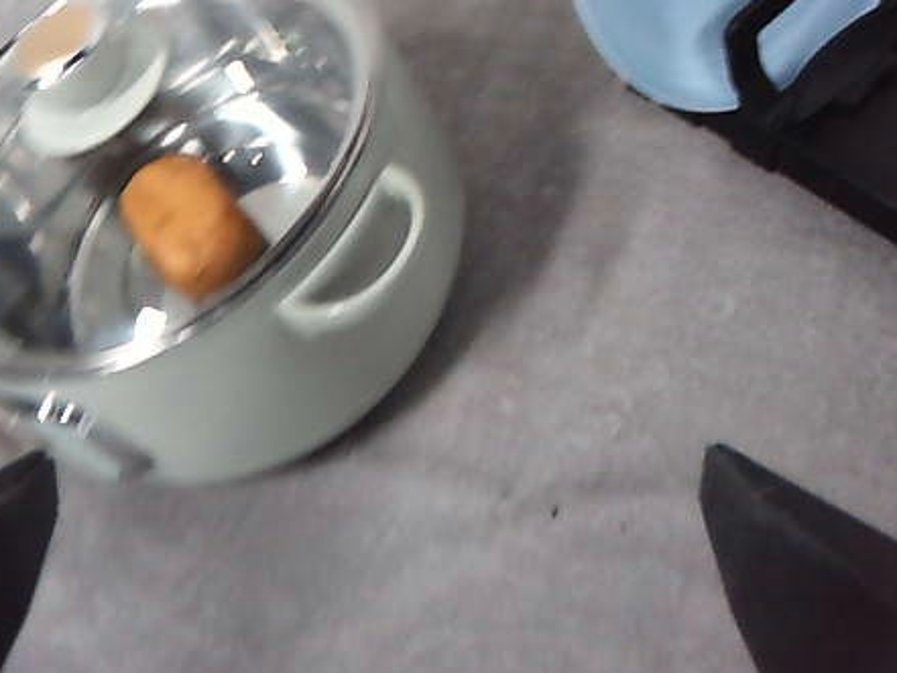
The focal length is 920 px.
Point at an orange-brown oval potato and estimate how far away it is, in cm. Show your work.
Pixel: (182, 210)
Edges: (145, 254), (231, 193)
Size in the image = sqrt((231 - 145)^2 + (254 - 193)^2) = 105 px
Real size: about 5.0 cm
Depth = focal length * real size / size in the image = 920 * 5.0 / 105 = 43.8 cm
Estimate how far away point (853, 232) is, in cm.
40.7
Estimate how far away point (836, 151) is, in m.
0.417
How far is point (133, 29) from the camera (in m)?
0.386
